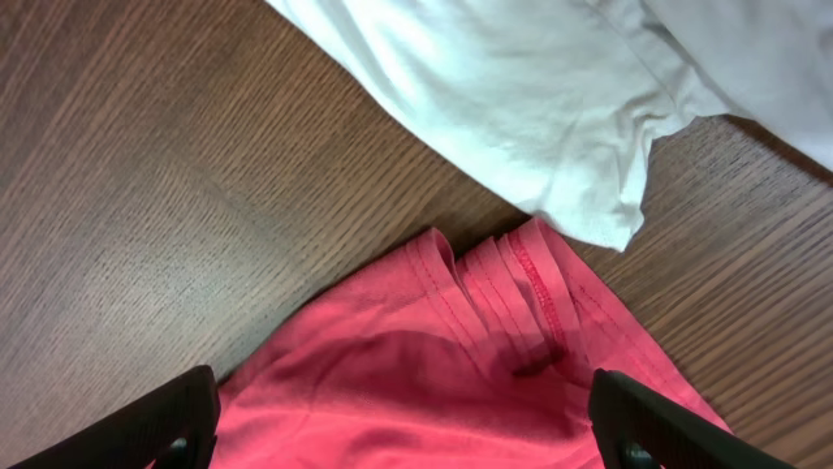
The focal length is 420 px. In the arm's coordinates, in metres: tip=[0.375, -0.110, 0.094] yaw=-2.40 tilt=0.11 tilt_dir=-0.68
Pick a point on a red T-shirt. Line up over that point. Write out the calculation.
Red T-shirt: at (423, 371)
Spot straight below the gripper: (416, 240)
Offset right in the image ≈ 0.004 m
Offset up in the image ≈ -0.066 m
Image right, in the arm's axes = (cos(yaw), sin(yaw)) = (cos(-2.40), sin(-2.40)) = (-0.737, -0.675)
Image up, in the arm's axes = (-sin(yaw), cos(yaw)) = (0.675, -0.737)
Move = offset right × image right + offset up × image up = 0.004 × (-0.737, -0.675) + (-0.066) × (0.675, -0.737) = (-0.047, 0.046) m
Target = tip + move = (0.375, -0.110) + (-0.047, 0.046) = (0.328, -0.064) m
Distance to move = √((-0.047)² + 0.046²) = 0.066 m
Lined up before the move (within 0.02 m)? 0.066 ≥ 0.02, so no
